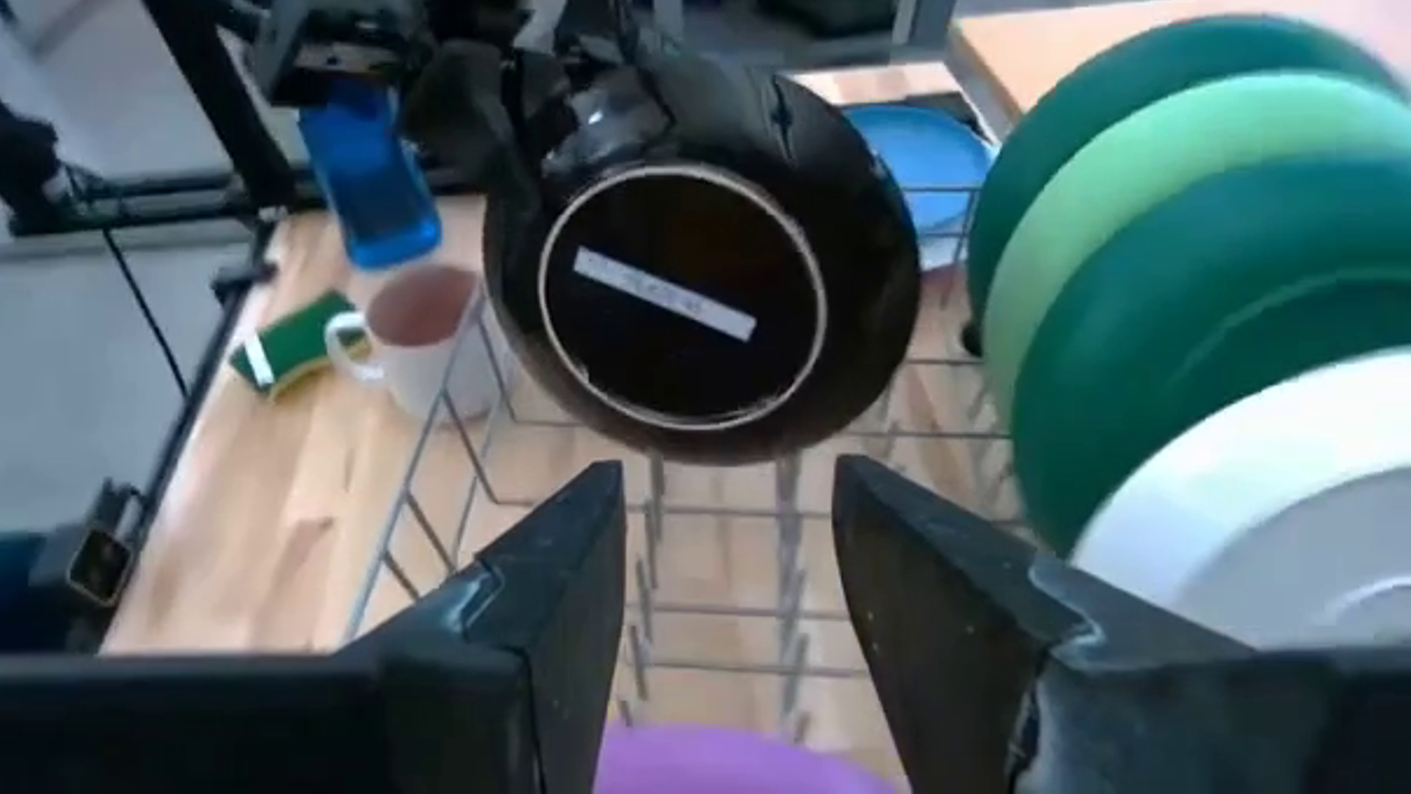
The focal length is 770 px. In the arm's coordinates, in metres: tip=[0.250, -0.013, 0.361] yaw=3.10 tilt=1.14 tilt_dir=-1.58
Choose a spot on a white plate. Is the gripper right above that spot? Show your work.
White plate: at (1248, 533)
Going straight down, the gripper lands: below the image
Gap right in the image ~ 0.192 m
Gap up in the image ~ 0.091 m
Image right, in the arm's axes = (cos(yaw), sin(yaw)) = (cos(3.10), sin(3.10)) = (-0.999, 0.042)
Image up, in the arm's axes = (-sin(yaw), cos(yaw)) = (-0.042, -0.999)
Move = gap right * image right + gap up * image up = 0.192 * (-0.999, 0.042) + 0.091 * (-0.042, -0.999) = (-0.196, -0.083) m
Target = tip + move = (0.250, -0.013) + (-0.196, -0.083) = (0.054, -0.096) m
Length of the move = sqrt((-0.196)**2 + (-0.083)**2) = 0.213 m
Lined up (within 0.02 m)? 0.213 >= 0.02, so no
